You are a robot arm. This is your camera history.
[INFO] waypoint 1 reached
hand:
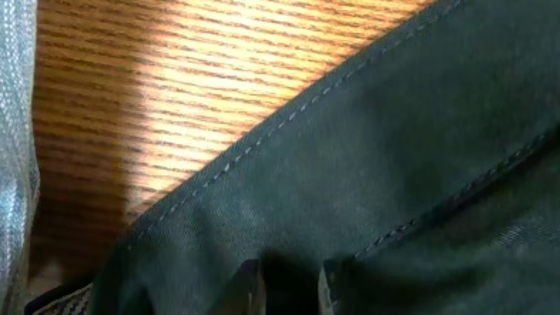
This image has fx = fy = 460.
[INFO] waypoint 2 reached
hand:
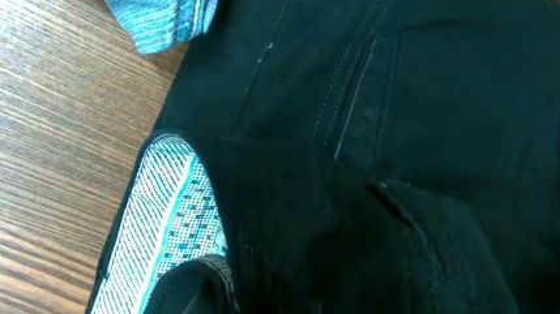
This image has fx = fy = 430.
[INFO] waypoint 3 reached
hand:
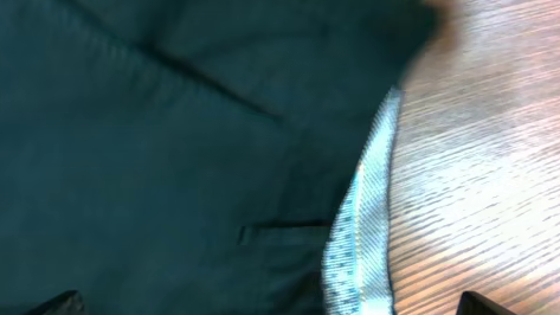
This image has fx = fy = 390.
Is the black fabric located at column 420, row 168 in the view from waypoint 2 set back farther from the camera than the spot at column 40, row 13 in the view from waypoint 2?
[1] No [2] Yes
[2] Yes

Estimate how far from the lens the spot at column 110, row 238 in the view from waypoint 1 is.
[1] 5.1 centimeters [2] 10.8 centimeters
[2] 10.8 centimeters

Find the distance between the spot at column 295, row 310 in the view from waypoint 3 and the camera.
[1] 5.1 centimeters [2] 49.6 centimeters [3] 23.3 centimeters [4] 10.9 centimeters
[3] 23.3 centimeters

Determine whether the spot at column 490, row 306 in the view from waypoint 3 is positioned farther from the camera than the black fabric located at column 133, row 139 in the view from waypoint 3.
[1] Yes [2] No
[2] No

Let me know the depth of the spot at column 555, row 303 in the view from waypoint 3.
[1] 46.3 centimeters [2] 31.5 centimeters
[2] 31.5 centimeters

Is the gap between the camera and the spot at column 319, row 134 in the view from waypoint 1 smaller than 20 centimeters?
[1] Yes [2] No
[1] Yes

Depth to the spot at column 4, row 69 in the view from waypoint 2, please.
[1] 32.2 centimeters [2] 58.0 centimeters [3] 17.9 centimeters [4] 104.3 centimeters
[3] 17.9 centimeters

